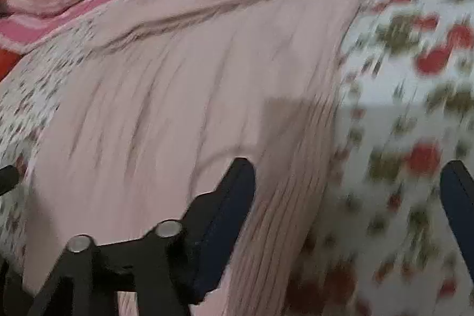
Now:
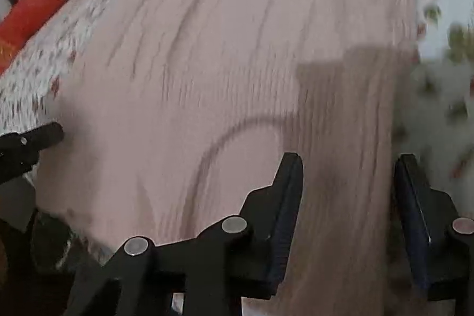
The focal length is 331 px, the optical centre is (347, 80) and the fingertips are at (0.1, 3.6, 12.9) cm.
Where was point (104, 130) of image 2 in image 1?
[71, 222]
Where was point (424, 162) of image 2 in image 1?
[351, 266]
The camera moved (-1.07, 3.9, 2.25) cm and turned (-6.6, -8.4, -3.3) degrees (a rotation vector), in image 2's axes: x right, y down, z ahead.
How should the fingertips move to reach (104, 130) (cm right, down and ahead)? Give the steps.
In image 1: (71, 222)
Lens distortion: too large to triangulate
Estimated depth: about 18.2 cm
Right of the camera: about -16.9 cm
Down from the camera: about 3.5 cm
Offset = (right, down, depth) - fingertips = (-16.9, 3.5, 18.2) - (0.1, 3.6, 12.9) = (-17.0, -0.1, 5.3) cm
If I closed now, would that point be between the fingertips? no
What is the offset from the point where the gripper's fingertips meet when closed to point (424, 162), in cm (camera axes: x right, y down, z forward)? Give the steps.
In image 1: (351, 266)
Lens distortion: too large to triangulate
Estimated depth: about 11.5 cm
Right of the camera: about 2.8 cm
Down from the camera: about 3.0 cm
Offset = (right, down, depth) - fingertips = (2.8, 3.0, 11.5) - (0.1, 3.6, 12.9) = (2.7, -0.6, -1.4) cm
If I closed now, would that point be between the fingertips? maybe
